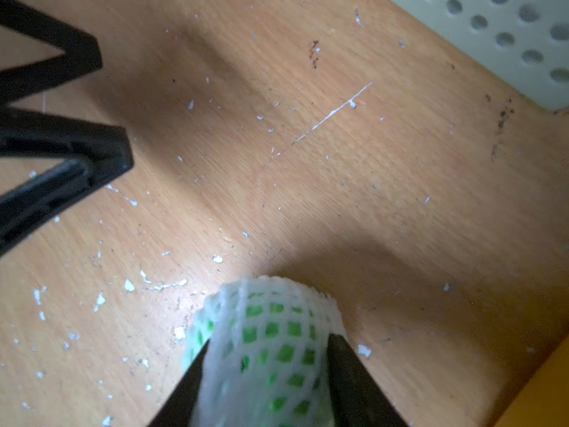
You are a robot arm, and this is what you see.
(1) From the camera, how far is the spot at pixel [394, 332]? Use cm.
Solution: The camera is 14.4 centimeters from the spot at pixel [394, 332].
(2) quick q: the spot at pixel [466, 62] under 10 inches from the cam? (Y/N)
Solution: Y
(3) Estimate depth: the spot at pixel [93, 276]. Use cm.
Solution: Approximately 17.3 centimeters.
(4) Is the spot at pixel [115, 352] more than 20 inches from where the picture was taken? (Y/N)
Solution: N
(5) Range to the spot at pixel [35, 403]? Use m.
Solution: Maybe 0.170 meters.
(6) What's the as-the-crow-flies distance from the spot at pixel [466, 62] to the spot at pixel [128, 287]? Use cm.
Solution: Roughly 26.1 centimeters.
